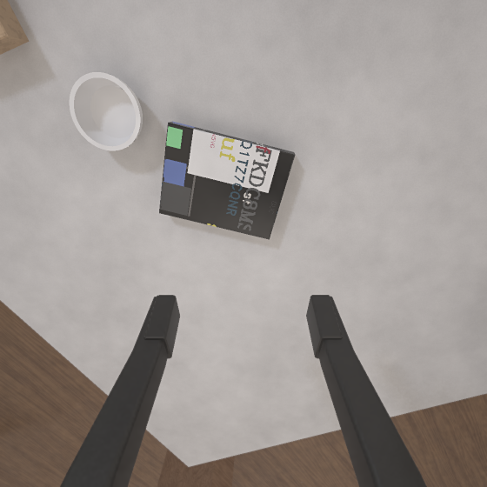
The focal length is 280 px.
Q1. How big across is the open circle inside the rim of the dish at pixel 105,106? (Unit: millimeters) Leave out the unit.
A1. 46

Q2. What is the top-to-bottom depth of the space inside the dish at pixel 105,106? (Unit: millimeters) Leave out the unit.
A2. 14

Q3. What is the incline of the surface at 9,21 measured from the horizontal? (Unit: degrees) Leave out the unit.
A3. 90

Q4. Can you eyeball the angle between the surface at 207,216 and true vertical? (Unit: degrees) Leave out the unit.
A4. 90

